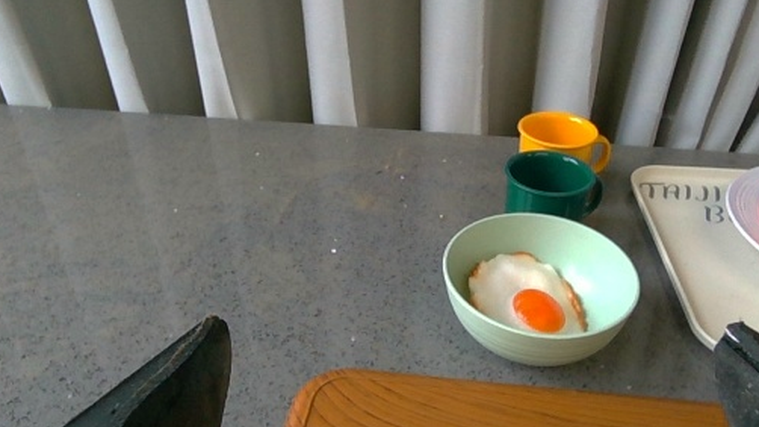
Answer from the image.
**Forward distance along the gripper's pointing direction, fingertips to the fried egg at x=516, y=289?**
26.1 cm.

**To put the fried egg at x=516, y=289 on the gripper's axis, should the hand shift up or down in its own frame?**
Down.

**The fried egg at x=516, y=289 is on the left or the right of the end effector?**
Right.

